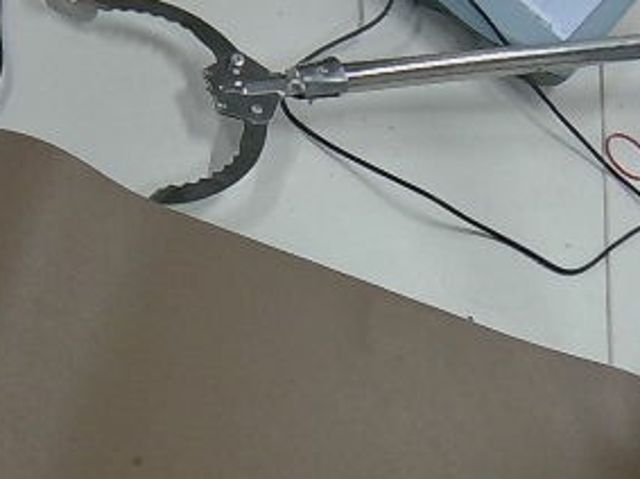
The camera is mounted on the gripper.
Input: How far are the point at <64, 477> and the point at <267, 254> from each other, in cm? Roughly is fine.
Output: Around 14 centimetres.
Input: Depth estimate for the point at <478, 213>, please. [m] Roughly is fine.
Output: Looks like 0.68 metres.
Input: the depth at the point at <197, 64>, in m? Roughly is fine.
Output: Looks like 0.66 metres.
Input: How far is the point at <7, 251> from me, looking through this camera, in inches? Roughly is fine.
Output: 16 inches or so.
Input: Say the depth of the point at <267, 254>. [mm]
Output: 451 millimetres.
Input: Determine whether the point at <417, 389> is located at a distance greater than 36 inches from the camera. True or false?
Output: false
